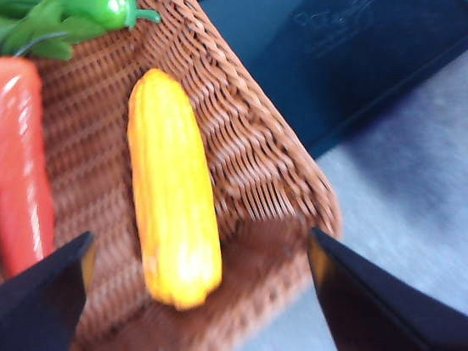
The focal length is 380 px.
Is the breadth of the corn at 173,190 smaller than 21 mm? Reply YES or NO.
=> NO.
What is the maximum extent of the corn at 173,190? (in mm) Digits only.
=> 144
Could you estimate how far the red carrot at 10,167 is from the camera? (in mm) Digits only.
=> 211
